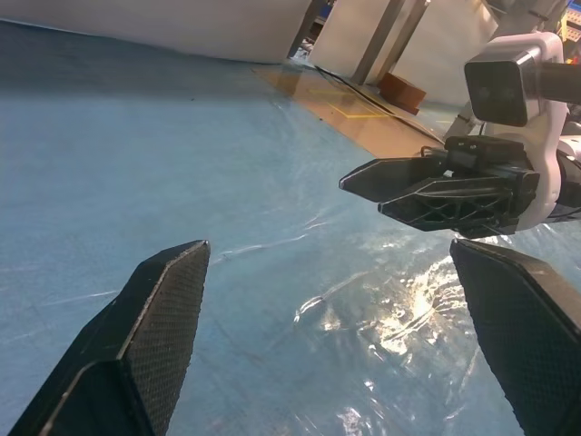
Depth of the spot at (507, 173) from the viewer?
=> 7.9 inches
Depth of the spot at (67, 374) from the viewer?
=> 2.2 inches
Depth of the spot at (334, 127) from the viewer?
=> 24.3 inches
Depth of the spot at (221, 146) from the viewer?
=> 15.6 inches
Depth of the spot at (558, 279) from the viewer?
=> 2.8 inches
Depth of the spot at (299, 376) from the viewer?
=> 7.6 inches
